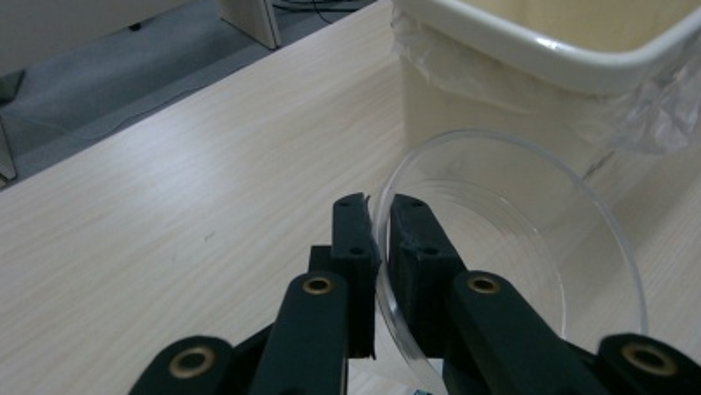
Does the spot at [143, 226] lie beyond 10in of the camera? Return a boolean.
True
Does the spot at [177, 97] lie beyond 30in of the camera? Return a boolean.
True
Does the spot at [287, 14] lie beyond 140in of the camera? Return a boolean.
False
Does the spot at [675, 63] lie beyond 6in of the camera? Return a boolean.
True
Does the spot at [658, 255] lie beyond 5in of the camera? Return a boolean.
True
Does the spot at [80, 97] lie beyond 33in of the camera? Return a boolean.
True
